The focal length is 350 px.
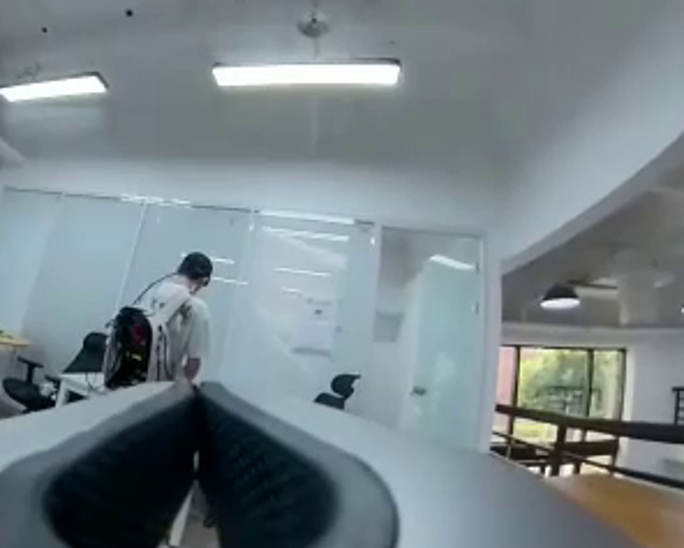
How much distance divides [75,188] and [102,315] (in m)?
1.652

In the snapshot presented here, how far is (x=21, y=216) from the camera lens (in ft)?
9.668

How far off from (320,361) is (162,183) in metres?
2.335

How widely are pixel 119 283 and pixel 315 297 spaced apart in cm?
187.8

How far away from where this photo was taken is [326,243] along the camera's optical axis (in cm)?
318.0

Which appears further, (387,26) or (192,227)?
(192,227)

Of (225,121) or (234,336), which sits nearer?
(234,336)

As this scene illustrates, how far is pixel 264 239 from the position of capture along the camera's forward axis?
123.61 inches

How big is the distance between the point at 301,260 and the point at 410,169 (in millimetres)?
1351

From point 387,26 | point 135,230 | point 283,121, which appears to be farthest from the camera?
point 283,121

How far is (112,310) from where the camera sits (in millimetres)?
2820

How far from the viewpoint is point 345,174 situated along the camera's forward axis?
334.8cm

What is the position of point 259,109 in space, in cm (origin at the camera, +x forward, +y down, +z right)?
(338.5, -173.2, -78.0)

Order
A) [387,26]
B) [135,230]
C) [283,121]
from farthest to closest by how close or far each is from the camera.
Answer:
[283,121] > [135,230] > [387,26]

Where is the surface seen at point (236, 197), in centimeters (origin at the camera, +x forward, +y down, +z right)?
(320.8, -72.8, -98.0)

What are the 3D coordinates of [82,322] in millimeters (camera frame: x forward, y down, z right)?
(2756, 579, -2430)

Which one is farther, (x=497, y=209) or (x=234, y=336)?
(x=497, y=209)

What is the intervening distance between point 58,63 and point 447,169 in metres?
4.300

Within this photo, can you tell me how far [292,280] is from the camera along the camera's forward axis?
3070 millimetres

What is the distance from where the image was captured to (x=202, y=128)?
339.0 cm

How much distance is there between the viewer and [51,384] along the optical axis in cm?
202.5

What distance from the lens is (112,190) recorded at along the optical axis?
10.244ft

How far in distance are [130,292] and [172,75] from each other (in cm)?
231.6
